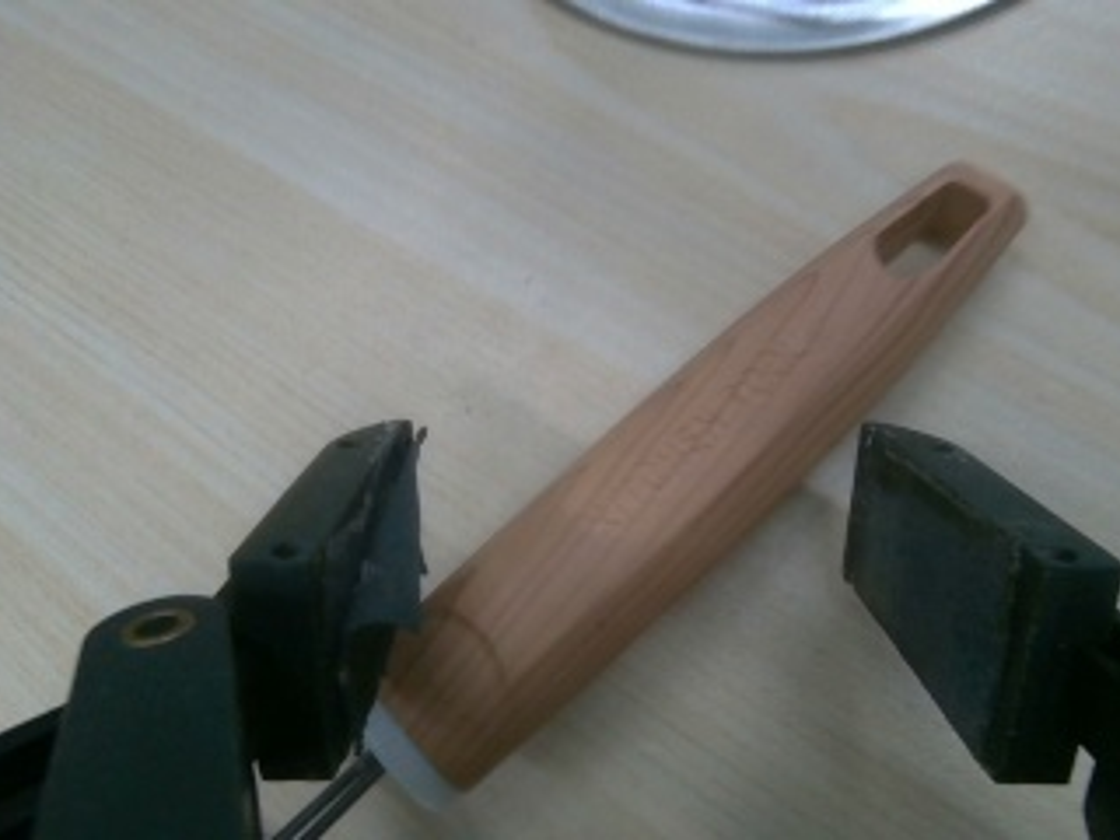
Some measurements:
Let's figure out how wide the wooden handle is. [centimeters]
2.3 cm

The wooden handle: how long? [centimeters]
12.0 cm

